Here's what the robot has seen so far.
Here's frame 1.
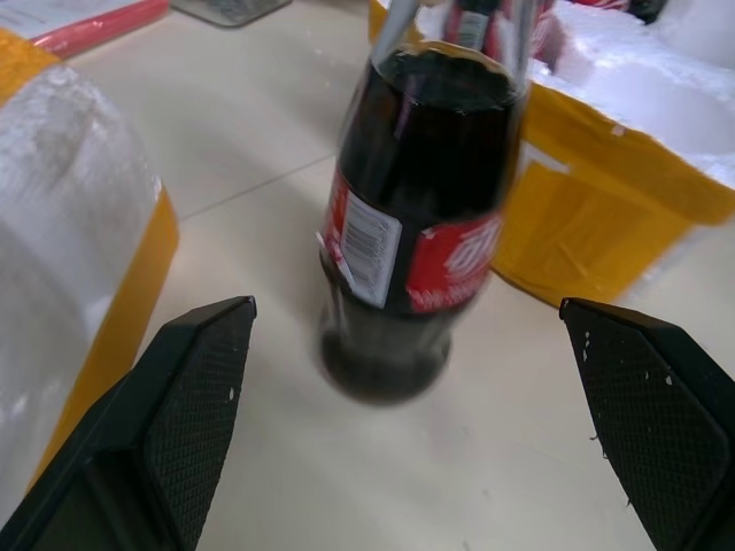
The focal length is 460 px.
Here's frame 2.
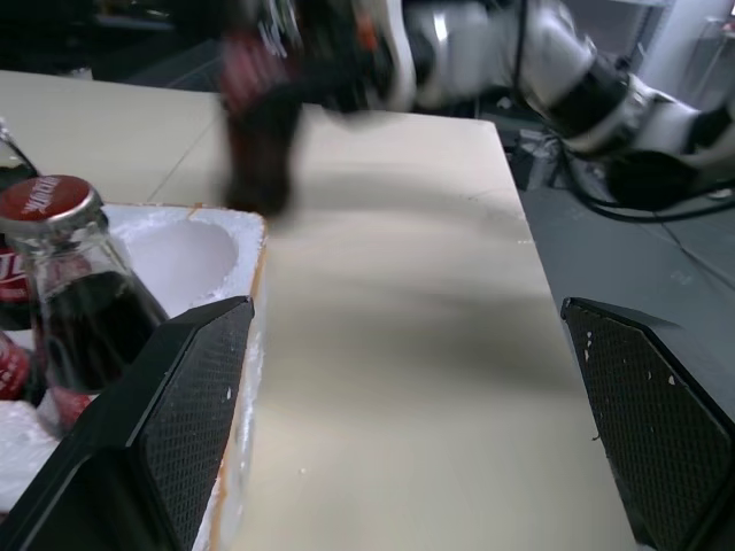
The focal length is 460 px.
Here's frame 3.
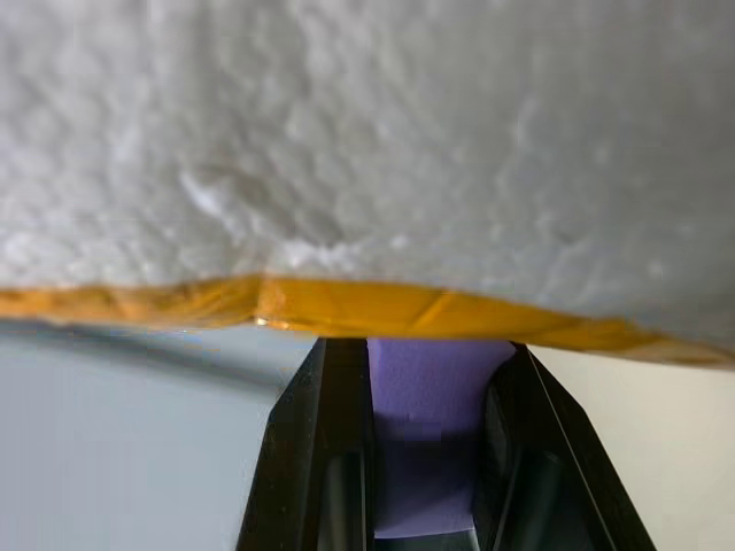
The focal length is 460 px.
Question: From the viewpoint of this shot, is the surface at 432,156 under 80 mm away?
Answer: Yes.

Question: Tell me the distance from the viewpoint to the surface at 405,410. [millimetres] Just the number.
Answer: 69

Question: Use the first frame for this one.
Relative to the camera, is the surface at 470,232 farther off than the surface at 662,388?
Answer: Yes.

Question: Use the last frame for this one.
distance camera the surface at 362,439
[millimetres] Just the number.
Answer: 61

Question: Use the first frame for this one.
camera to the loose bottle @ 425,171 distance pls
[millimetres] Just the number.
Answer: 117

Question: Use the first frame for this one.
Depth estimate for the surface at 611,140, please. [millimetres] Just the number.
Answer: 166

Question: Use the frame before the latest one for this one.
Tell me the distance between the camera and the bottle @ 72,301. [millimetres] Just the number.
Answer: 151

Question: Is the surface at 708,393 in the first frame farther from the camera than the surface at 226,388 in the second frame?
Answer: No.

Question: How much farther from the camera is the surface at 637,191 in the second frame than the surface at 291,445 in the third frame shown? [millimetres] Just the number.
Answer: 287

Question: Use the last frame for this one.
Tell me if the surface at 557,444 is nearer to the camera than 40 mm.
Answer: No.

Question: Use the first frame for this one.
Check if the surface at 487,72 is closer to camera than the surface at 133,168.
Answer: Yes.

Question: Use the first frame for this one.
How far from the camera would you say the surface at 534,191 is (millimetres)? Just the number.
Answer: 199

